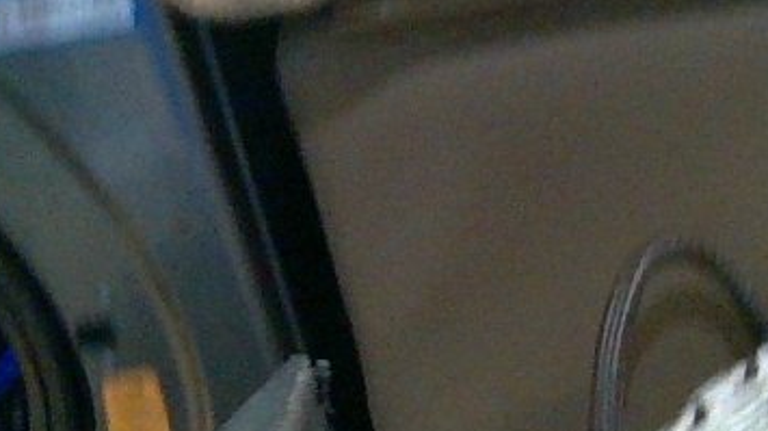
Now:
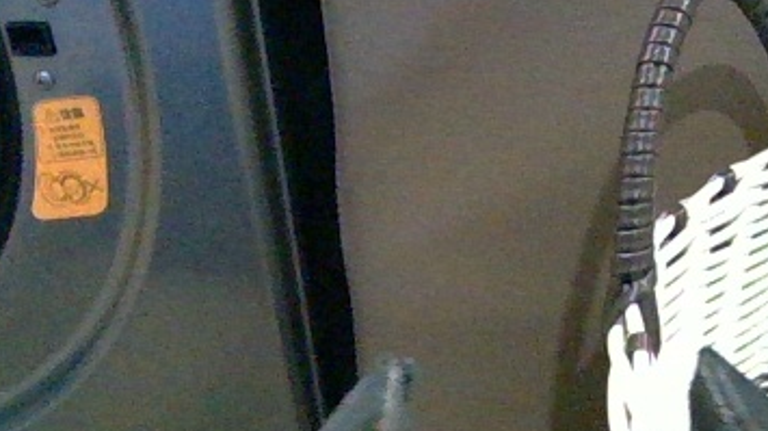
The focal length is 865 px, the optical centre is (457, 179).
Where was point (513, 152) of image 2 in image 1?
[518, 371]
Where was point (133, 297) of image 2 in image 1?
out of view
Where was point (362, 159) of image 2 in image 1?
[387, 388]
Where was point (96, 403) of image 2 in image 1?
out of view
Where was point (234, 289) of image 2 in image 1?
out of view
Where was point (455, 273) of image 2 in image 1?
out of view
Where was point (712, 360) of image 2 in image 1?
on the gripper
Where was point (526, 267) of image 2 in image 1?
out of view
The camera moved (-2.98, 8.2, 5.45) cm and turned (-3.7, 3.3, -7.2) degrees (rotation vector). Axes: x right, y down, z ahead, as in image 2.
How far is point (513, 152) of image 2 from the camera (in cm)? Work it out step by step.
Match in image 1: (518, 371)
Lens distortion: small
With the camera's turn undone = (518, 371) rotated by (3.7, -3.3, 7.2) degrees = (447, 316)
Disparity in y = 316 - 152 = 164 px
Pixels from centre = 316 - 179 = 137 px
Depth = (focal length × move down - pixels from centre × move ahead) / disparity = (865 × 8.2 - 137 × 5.45) / 164 = (7093 - 746.65) / 164 = 6346.35 / 164 = 38.7 cm
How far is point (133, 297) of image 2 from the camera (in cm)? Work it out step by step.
Match in image 1: out of view, so can't triangulate
Estimated depth ≈ 42.0 cm
